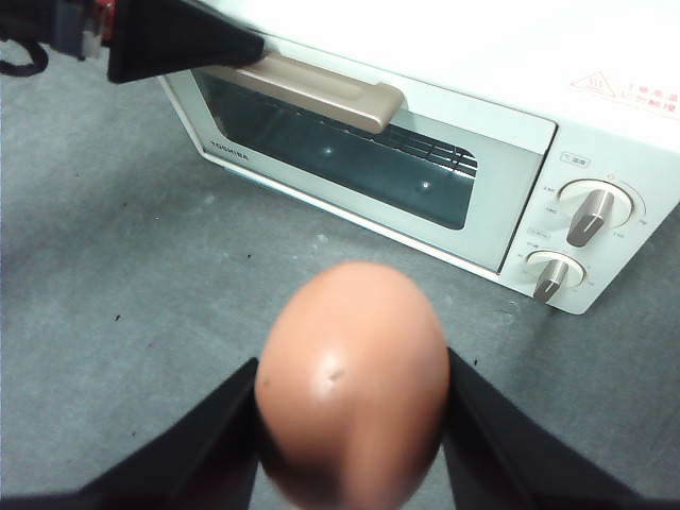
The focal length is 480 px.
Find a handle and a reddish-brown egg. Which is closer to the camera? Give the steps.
Handle: pixel (318, 90), depth ~ 25.9 cm
Reddish-brown egg: pixel (351, 393), depth ~ 8.3 cm
Comparison: 8.3 < 25.9
Answer: reddish-brown egg
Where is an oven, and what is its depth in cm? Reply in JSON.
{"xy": [446, 138], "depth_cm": 27.5}
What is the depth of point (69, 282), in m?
0.438
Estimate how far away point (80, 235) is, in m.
0.463
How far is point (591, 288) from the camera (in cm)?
31.8
